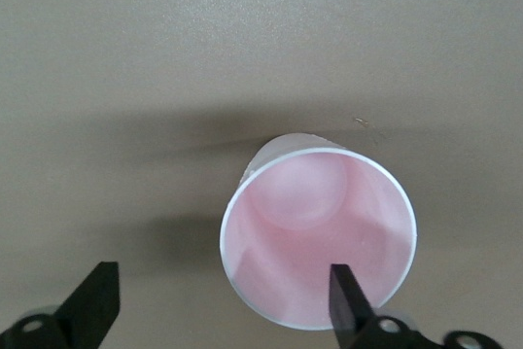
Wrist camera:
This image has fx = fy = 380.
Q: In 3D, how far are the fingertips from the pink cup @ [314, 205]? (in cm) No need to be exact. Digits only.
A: 8
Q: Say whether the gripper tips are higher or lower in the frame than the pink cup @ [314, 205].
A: lower
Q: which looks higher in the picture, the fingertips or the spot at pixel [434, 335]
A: the fingertips
